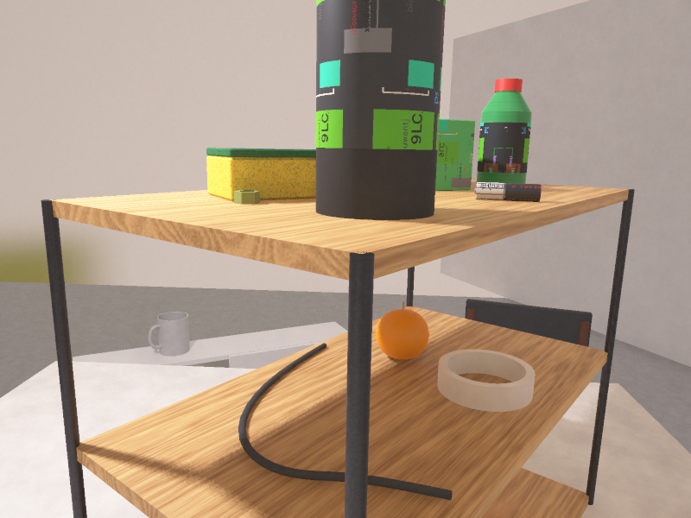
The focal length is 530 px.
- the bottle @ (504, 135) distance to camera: 0.587 meters
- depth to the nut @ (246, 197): 0.370 meters
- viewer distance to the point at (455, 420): 0.463 meters
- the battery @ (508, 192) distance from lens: 0.422 meters
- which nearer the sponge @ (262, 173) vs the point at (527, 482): the sponge @ (262, 173)
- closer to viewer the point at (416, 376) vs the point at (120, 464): the point at (120, 464)
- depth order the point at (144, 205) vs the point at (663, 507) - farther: the point at (663, 507)
